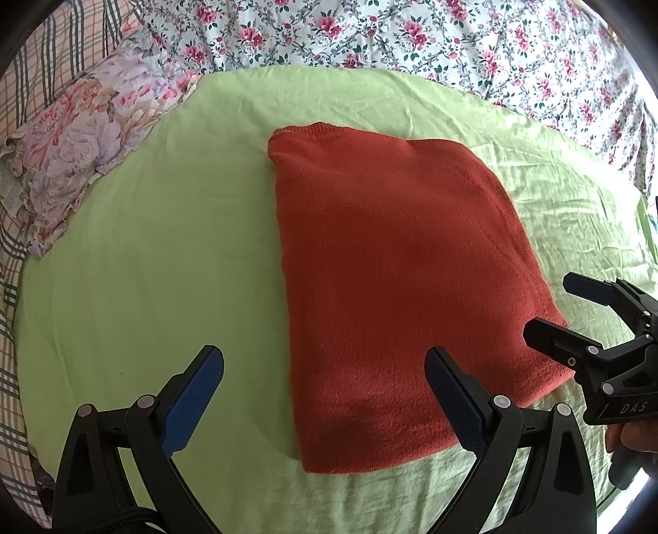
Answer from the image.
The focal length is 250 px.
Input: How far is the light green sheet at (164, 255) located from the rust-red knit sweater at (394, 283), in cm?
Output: 21.3 cm
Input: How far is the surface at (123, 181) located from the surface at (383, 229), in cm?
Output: 37.3 cm
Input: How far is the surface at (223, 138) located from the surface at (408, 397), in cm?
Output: 36.1 cm
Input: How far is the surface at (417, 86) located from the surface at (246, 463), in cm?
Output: 52.1 cm
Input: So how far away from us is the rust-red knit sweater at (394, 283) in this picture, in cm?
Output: It's 16.0 cm away.
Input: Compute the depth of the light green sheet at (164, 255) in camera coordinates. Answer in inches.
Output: About 8.5 in from the camera.
